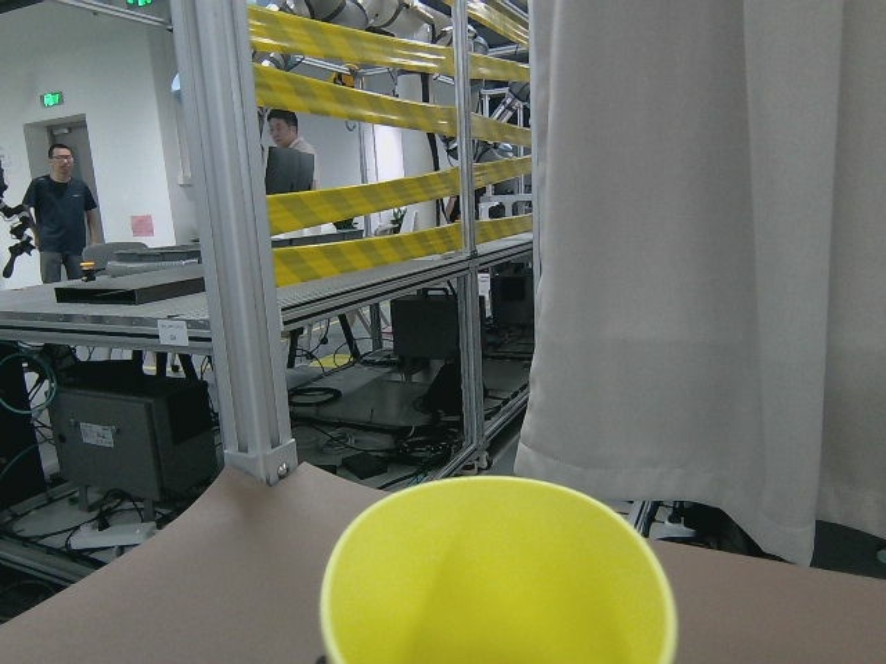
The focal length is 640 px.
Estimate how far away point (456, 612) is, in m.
0.163
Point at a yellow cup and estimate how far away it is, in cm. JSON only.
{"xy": [463, 570], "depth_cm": 16.1}
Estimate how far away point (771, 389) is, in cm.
76.4
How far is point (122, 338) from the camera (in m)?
1.374
